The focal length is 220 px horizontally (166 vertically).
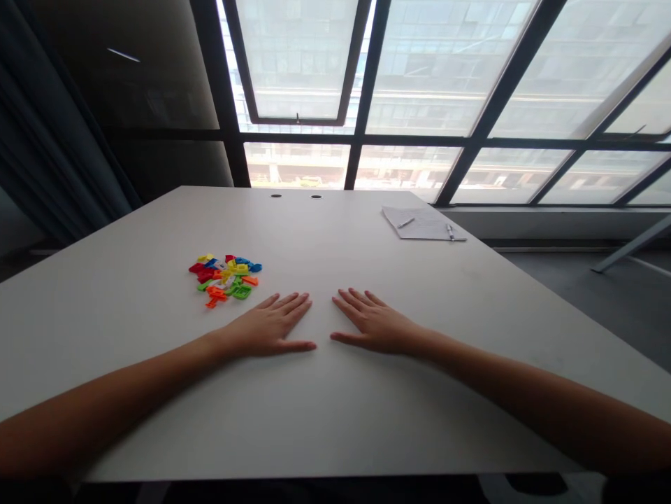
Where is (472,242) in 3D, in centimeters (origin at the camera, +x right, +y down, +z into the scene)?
(42.9, -4.2, 75.2)

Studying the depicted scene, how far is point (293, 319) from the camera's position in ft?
1.263

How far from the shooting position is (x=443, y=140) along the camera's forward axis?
5.395 ft

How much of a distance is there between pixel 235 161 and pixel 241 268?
1429mm

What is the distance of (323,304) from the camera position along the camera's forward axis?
448mm

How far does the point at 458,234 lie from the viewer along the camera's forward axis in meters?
0.782

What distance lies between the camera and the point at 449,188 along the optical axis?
6.061 ft

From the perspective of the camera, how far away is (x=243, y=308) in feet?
1.354

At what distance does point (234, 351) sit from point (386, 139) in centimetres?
183.7

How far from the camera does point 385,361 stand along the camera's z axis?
34.0 centimetres

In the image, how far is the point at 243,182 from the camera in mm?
1587

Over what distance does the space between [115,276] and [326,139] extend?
152.9cm

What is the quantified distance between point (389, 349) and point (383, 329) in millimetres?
37

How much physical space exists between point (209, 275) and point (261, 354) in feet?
0.892

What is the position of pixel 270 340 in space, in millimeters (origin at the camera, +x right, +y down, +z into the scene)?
(-102, 181, 326)

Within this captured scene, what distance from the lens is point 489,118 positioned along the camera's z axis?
1.497 meters

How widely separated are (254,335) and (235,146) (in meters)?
1.660

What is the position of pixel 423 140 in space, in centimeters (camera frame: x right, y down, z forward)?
(61.6, -106.2, 165.0)
